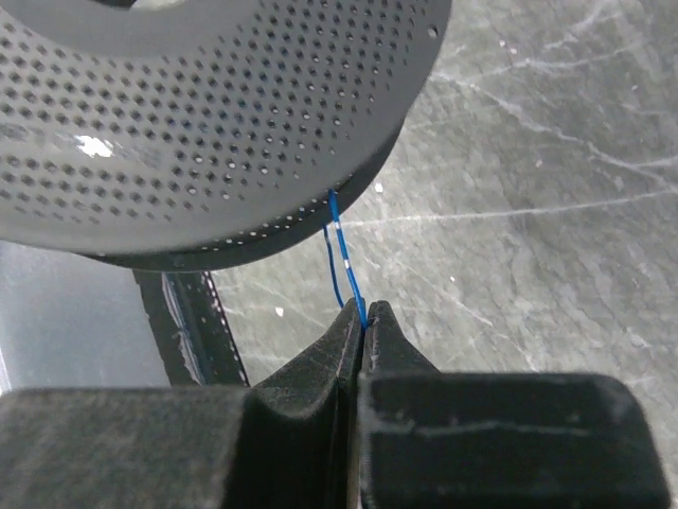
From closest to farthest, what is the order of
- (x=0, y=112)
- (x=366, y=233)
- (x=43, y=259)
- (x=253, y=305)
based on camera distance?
(x=0, y=112) → (x=366, y=233) → (x=253, y=305) → (x=43, y=259)

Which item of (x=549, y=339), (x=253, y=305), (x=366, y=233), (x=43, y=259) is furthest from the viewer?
(x=43, y=259)

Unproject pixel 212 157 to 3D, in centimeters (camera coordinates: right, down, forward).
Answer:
(-3.6, -2.8, 13.5)

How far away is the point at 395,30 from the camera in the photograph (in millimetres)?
143

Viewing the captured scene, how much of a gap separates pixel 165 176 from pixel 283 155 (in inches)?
1.30

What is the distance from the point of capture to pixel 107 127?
13.4cm

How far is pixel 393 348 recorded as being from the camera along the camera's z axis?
97 millimetres

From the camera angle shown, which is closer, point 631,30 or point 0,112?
point 0,112

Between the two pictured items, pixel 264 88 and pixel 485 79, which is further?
pixel 485 79

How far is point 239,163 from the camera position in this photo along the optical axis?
0.135 m

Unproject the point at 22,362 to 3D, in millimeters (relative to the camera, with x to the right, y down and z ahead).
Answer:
(-478, 163, 748)

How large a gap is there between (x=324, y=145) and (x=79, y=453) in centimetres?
11.5

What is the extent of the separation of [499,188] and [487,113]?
5.7 cm

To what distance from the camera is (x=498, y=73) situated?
0.328 m

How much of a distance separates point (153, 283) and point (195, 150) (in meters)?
0.463

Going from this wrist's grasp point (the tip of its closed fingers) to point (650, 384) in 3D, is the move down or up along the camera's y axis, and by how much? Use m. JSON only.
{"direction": "down", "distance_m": 0.068}

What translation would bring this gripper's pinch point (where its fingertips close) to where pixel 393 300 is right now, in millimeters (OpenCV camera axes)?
(37, 21, 239)

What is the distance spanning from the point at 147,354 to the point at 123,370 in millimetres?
56

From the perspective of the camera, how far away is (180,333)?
0.537 m

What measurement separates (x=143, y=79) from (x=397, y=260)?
0.275 metres

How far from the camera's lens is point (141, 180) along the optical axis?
0.134m

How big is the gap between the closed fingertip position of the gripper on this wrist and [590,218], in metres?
0.225

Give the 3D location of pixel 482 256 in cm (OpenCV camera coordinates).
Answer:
(11.0, 0.1, 34.3)

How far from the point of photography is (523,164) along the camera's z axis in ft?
1.057

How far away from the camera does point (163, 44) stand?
0.452 feet

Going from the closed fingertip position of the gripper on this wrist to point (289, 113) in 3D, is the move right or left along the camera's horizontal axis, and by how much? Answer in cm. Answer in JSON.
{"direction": "left", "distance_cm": 2.5}

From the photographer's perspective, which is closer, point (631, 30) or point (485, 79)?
point (631, 30)
